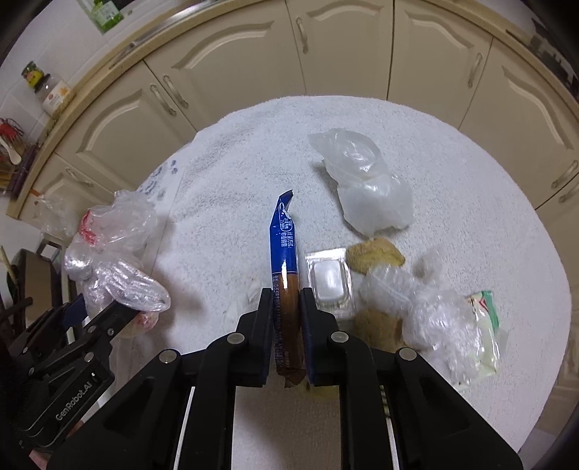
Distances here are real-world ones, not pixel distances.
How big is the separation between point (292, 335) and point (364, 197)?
3.26 inches

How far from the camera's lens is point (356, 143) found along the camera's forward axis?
114 millimetres

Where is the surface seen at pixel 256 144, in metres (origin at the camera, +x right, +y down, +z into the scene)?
(-0.025, -0.083, 0.186)

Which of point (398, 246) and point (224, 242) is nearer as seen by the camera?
point (398, 246)

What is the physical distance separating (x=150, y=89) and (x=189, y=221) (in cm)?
54.7

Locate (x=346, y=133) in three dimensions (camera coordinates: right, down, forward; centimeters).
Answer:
(3.7, -6.1, 11.7)

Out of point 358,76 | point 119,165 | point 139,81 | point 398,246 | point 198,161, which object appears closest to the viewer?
point 398,246

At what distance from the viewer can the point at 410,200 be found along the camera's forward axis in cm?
11.6

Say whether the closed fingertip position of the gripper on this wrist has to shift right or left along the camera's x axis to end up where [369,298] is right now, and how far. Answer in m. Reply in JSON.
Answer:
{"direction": "right", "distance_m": 0.046}

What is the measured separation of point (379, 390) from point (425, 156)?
0.17m

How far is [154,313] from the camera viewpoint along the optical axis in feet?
0.43

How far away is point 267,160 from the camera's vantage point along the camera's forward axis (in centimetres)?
17.8

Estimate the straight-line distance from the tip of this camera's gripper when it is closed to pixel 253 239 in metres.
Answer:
0.05

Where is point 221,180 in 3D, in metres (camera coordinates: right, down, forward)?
(-0.053, -0.049, 0.182)

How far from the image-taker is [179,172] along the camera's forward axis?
20.0 centimetres

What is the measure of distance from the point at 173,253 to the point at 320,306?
127 millimetres

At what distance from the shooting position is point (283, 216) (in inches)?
5.06

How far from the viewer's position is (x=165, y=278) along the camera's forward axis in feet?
0.55

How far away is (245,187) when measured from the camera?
0.17m

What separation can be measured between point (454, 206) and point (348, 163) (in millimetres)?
97

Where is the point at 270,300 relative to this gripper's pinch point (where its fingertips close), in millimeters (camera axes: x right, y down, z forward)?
(-8, -5, -22)

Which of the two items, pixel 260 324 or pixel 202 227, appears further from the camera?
pixel 202 227

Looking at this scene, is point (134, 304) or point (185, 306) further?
point (185, 306)

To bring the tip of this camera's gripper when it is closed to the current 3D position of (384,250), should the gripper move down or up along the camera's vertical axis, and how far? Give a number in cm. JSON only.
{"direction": "up", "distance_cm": 2.9}

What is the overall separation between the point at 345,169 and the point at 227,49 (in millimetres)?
596

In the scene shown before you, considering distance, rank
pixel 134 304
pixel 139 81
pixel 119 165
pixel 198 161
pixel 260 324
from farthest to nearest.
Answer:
1. pixel 119 165
2. pixel 139 81
3. pixel 198 161
4. pixel 134 304
5. pixel 260 324

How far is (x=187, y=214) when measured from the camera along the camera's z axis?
181 millimetres
